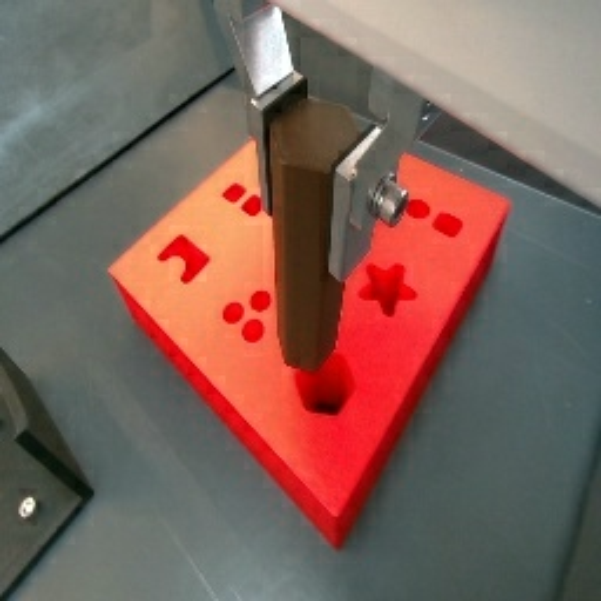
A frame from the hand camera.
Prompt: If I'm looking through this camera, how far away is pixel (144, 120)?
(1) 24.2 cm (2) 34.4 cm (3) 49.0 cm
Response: 3

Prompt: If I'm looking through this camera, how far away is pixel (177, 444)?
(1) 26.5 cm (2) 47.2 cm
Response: 1

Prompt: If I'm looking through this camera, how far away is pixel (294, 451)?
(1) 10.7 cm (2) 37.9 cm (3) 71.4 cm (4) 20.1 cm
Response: 4

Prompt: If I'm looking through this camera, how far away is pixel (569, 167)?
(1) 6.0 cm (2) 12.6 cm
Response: 1

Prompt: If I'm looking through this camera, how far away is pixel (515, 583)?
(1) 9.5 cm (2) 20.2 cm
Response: 2

